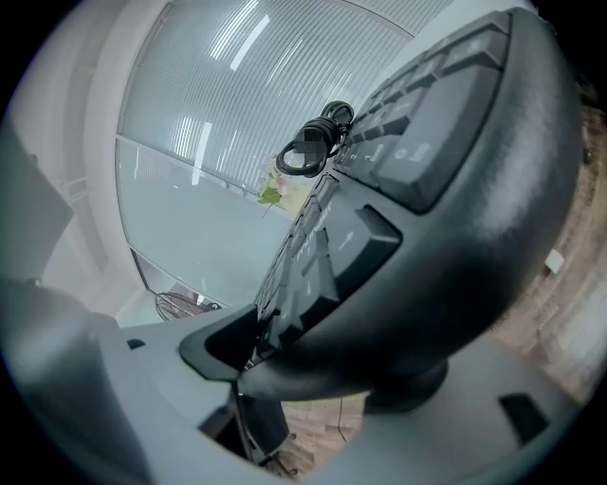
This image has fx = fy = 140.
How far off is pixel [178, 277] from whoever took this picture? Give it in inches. 41.2 in.
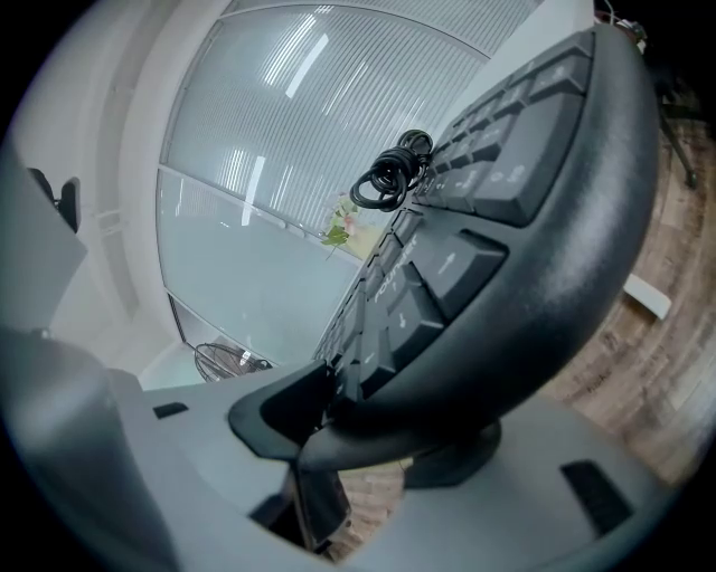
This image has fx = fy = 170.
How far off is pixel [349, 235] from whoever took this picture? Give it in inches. 16.6 in.
